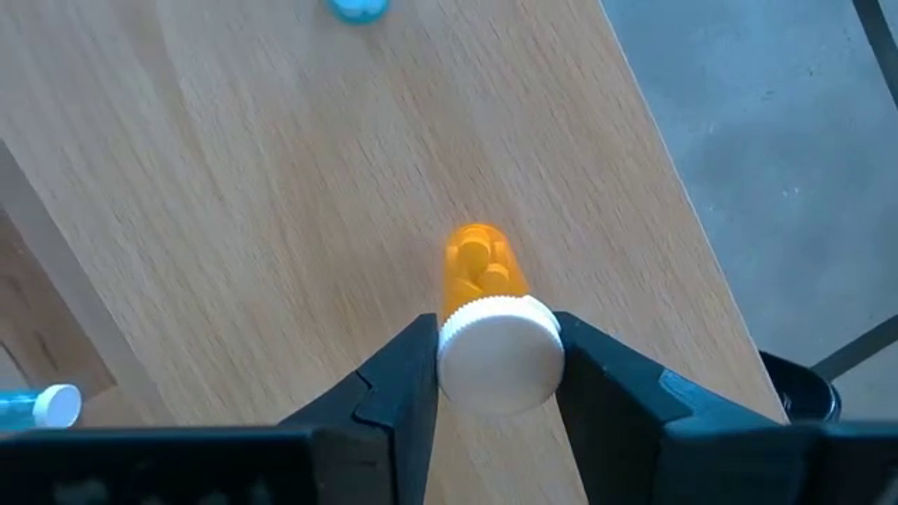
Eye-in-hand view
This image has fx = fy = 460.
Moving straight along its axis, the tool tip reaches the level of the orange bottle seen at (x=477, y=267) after 1.1 in.
